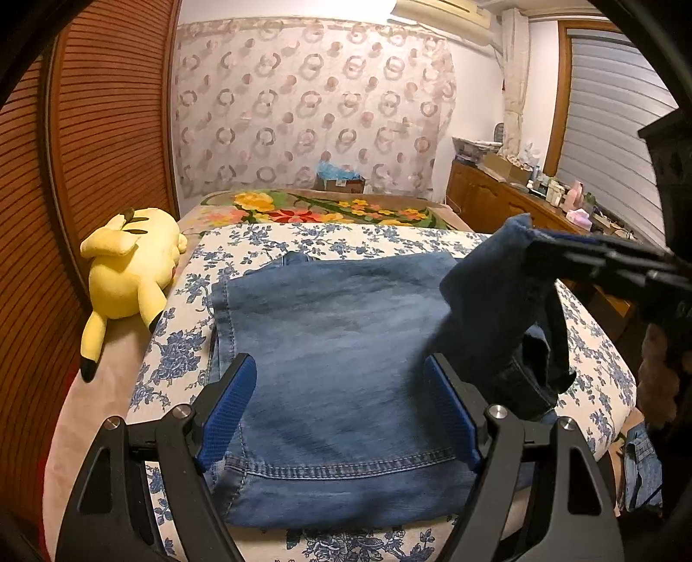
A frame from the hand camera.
Prompt: Which sits further from the lens, the point at (272, 291) or the yellow plush toy at (126, 268)?
Response: the yellow plush toy at (126, 268)

Prompt: The point at (443, 442) or the point at (430, 194), farther from camera?
Response: the point at (430, 194)

Prompt: How much distance separates the camera from the point at (430, 453)? Roughly is fine.
Response: around 15 centimeters

Prompt: Between the point at (263, 136) and the point at (129, 234), what's closest to the camera?
Response: the point at (129, 234)

Prompt: the camera and the point at (267, 491) more than 5.8 centimeters apart? True or false?
Response: true

Prompt: Not the pixel distance, the real one: how far is the point at (263, 136) from the yellow plush toy at (126, 268)? Roughly is fine.
Response: around 167 centimeters

Prompt: If you stretched a string from the point at (267, 491) straight to the point at (443, 442), how long would it be? Roughly is fine.
Response: around 12 centimeters

Prompt: If I drew a straight line from the point at (430, 453) to the point at (430, 194), how long would it be? Roughly is fine.
Response: around 229 centimeters

